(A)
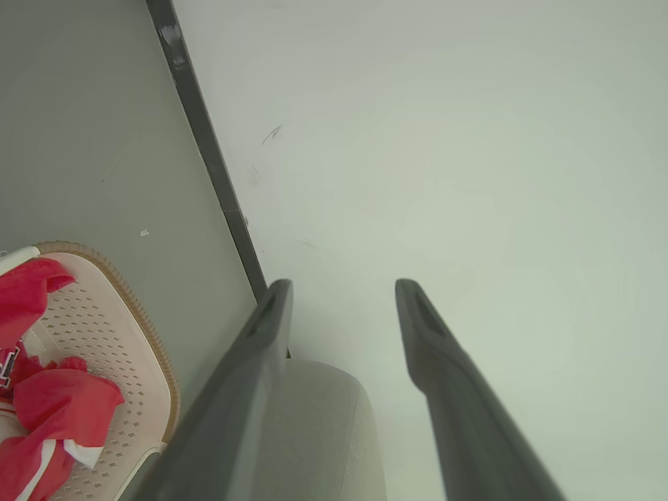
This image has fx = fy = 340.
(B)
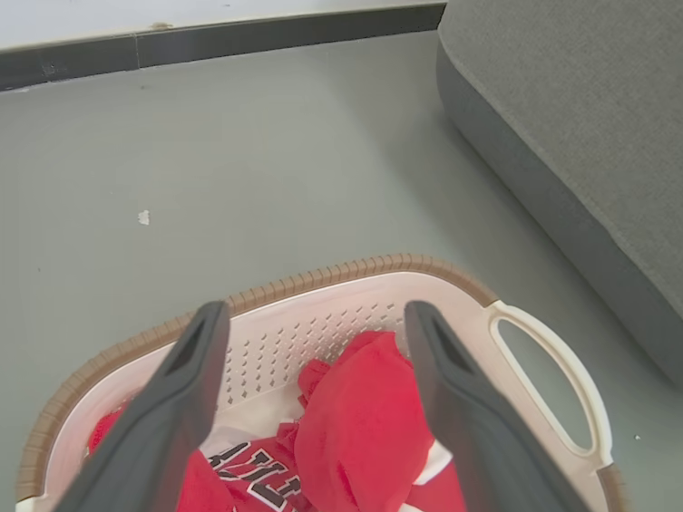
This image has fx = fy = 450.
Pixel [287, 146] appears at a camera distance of 539 mm.
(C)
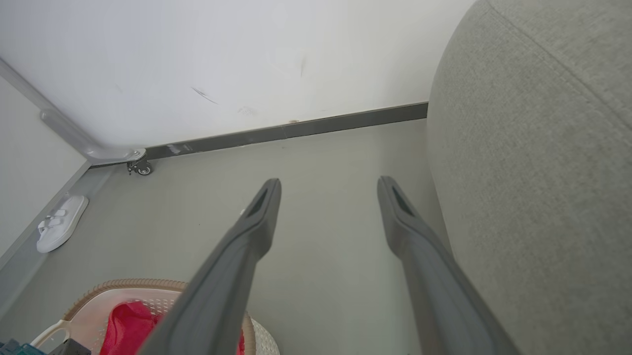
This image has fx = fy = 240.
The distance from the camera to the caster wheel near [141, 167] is 710 mm.
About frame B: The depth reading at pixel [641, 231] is 395 mm.
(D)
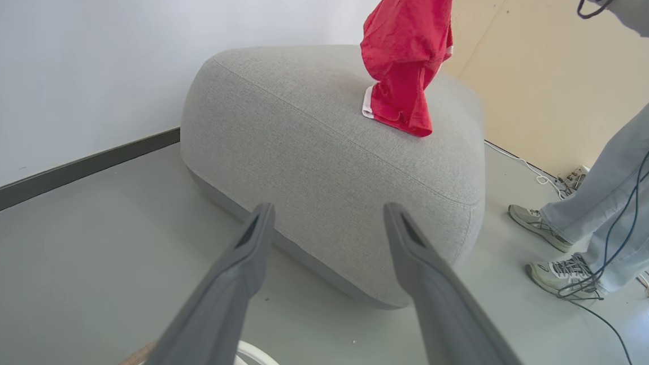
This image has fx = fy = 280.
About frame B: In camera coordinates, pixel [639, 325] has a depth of 452 mm.
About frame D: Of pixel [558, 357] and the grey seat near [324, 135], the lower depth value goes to the grey seat near [324, 135].
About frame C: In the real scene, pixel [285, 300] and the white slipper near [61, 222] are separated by 671 mm, point to point.
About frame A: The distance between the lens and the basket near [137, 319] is 380 mm.
